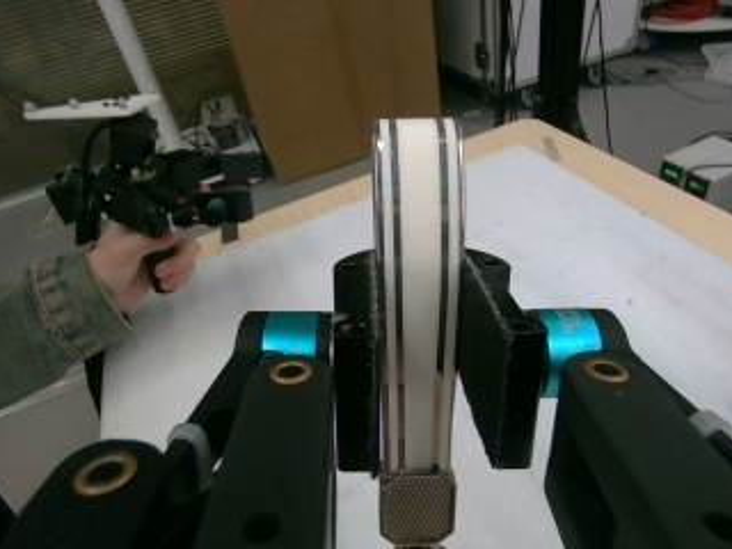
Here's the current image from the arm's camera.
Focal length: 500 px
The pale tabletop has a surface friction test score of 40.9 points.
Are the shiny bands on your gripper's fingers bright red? No, the shiny bands on the gripper are blue.
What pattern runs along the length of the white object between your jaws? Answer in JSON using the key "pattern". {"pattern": "lengthwise stripes"}
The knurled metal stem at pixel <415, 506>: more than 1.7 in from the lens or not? Yes
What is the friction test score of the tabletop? 40.9 points
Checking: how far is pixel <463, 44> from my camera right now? Estimated at 83.9 in.
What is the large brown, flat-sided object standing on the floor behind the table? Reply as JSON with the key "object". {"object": "cardboard box"}
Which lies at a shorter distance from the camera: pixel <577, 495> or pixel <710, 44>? Should be pixel <577, 495>.
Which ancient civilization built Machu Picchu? Machu Picchu was built by the Inca civilization in the 15th century.
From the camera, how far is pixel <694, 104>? Pixel <694, 104> sits about 75.7 in away.
